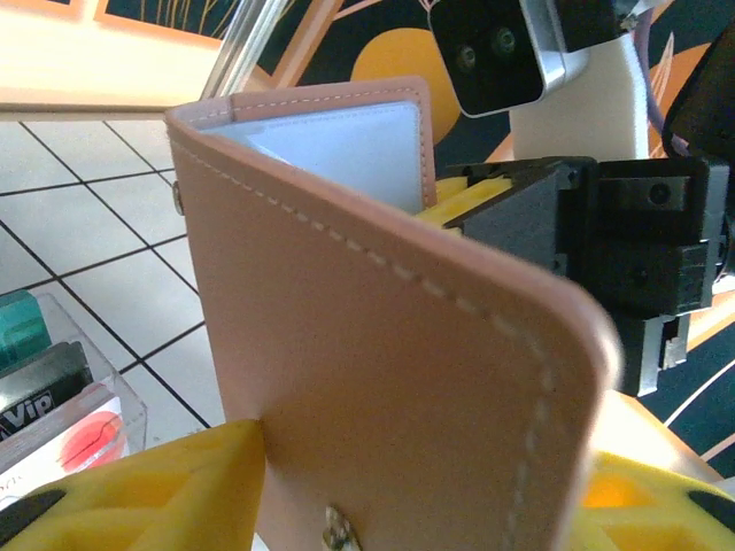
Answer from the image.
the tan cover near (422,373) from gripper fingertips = 1.9 inches
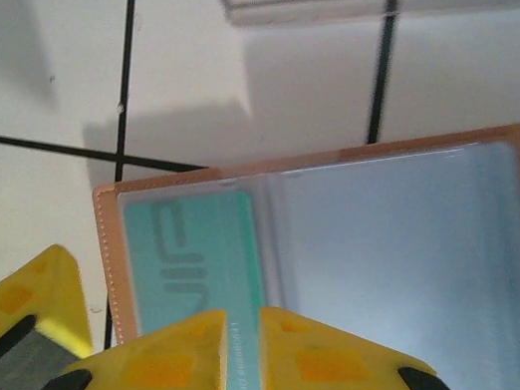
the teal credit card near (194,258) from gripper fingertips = 2.3 inches
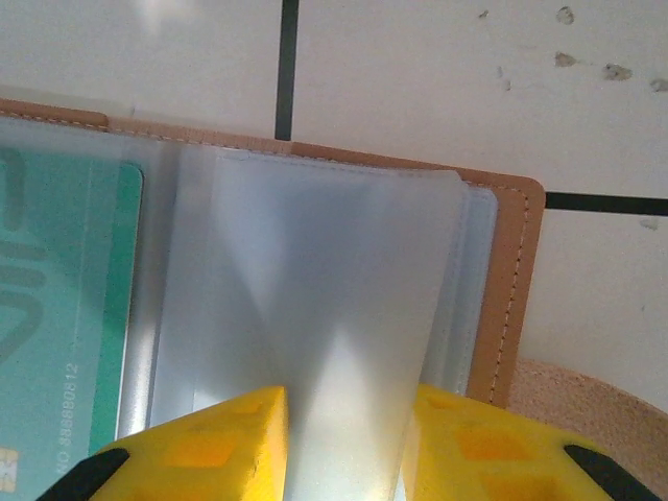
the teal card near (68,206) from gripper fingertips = 3.0 inches
